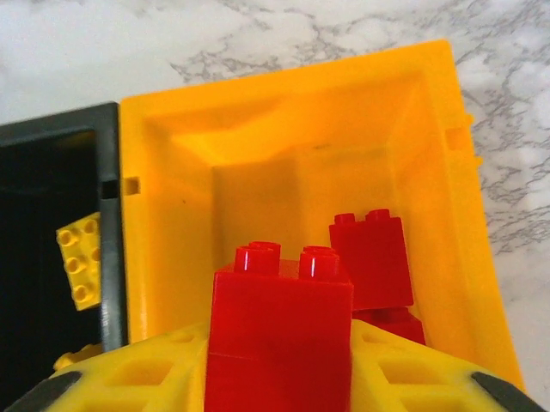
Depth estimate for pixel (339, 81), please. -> approximately 0.117 m
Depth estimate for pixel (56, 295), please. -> approximately 0.209 m
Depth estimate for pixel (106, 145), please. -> approximately 0.128 m
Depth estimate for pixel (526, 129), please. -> approximately 0.176 m
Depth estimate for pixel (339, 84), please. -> approximately 0.118 m
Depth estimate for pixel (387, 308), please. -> approximately 0.148 m
